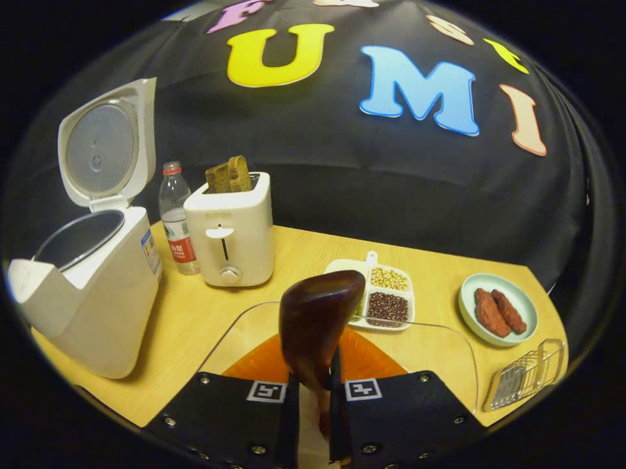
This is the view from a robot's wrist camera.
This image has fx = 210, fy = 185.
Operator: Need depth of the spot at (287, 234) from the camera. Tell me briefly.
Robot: It's about 49 centimeters away.
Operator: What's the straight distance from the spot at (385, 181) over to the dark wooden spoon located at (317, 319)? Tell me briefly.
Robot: About 50 centimeters apart.
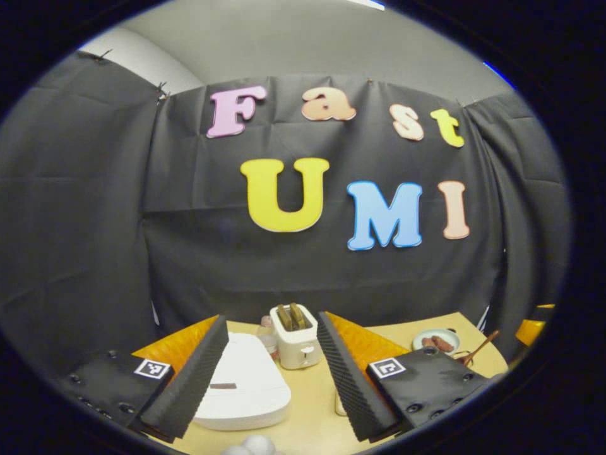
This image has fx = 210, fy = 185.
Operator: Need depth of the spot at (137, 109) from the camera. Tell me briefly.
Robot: It's about 60 centimeters away.
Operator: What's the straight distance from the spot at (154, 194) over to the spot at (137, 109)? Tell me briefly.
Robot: About 58 centimeters apart.
